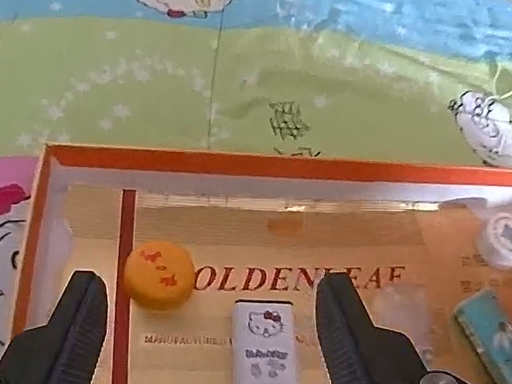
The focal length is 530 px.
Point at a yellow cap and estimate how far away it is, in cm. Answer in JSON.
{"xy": [159, 274], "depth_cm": 21.3}
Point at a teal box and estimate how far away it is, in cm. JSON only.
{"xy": [503, 353], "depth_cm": 20.3}
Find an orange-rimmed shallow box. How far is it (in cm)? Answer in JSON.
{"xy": [311, 170], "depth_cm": 24.5}
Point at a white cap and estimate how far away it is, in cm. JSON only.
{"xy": [504, 240], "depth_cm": 24.7}
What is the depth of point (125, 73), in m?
0.315
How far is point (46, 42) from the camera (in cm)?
32.9
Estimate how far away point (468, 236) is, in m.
0.260
